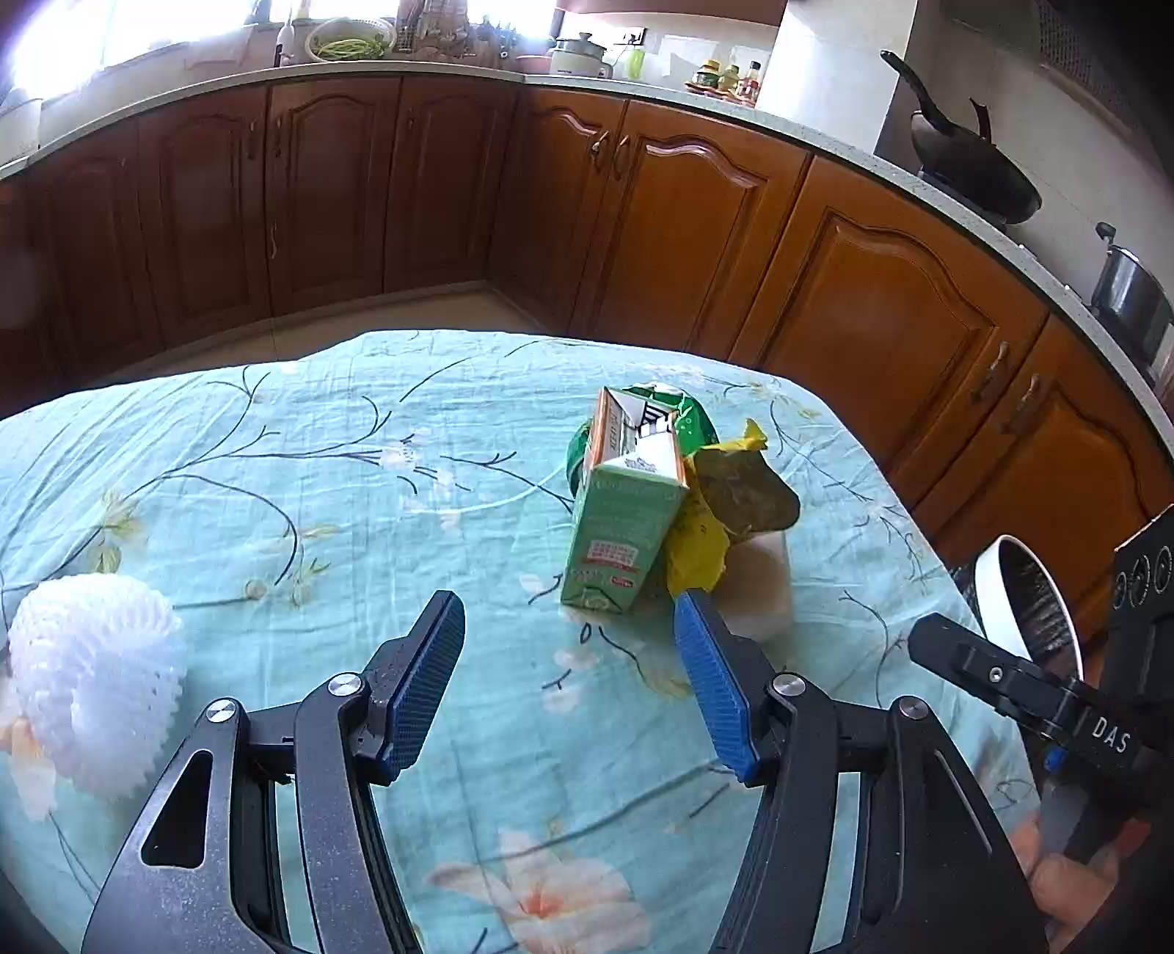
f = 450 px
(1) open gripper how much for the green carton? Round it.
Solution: In reality, the green carton is 0.03 m wide.
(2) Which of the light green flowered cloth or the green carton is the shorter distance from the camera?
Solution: Looking at the light green flowered cloth and the green carton, what sits nearer the lens is the green carton.
